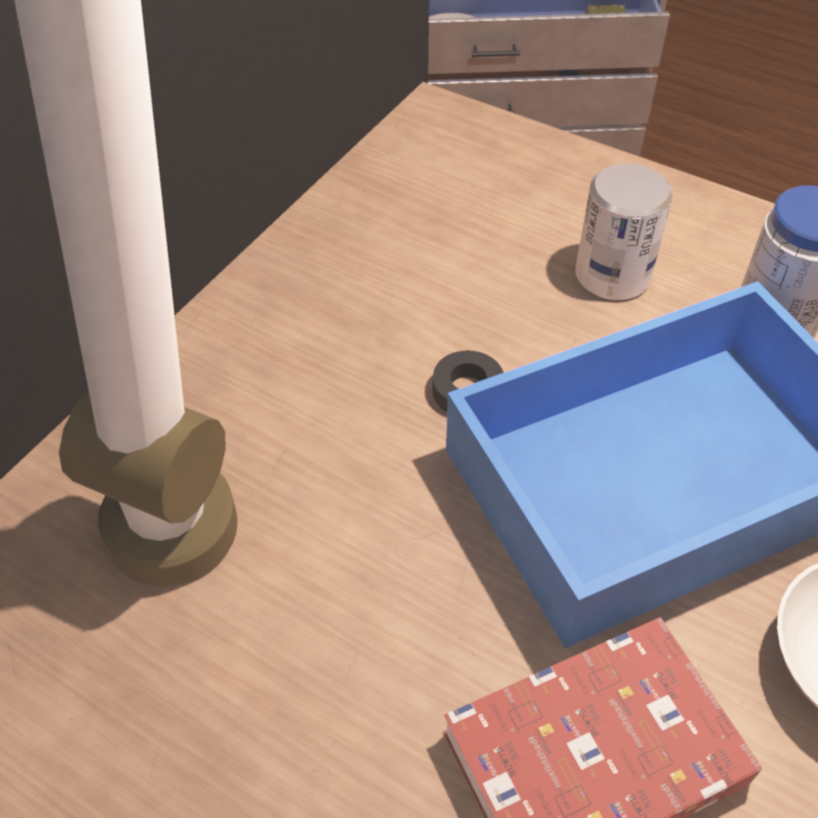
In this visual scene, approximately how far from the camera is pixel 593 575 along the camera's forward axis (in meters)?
0.754

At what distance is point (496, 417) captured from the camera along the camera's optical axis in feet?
2.673

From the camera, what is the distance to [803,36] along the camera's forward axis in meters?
2.866

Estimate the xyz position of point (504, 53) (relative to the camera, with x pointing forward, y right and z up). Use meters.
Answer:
(2.144, 0.208, 0.777)

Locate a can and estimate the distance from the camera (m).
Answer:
(622, 231), 0.874 m

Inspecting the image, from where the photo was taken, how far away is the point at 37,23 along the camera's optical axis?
0.471 meters

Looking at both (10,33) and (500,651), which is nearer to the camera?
(10,33)

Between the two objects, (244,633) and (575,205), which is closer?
(244,633)

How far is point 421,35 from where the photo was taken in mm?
1126

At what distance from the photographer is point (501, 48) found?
85.56 inches

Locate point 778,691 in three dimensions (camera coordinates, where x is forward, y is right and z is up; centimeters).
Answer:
(69.9, 26.3, -20.1)

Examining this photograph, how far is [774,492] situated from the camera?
0.801m

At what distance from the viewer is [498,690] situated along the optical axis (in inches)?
26.27

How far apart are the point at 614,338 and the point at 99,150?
45.3 cm

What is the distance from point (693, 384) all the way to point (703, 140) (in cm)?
188.4

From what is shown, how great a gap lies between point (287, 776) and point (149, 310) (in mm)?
324

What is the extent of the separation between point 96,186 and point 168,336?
0.119 m

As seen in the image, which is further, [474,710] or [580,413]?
[580,413]
